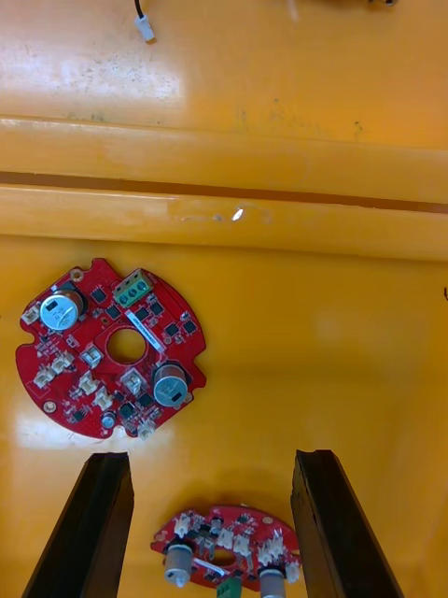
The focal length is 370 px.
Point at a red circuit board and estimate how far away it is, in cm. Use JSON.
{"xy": [75, 409], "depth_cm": 18.9}
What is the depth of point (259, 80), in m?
0.158
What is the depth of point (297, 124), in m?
0.164
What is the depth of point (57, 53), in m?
0.153
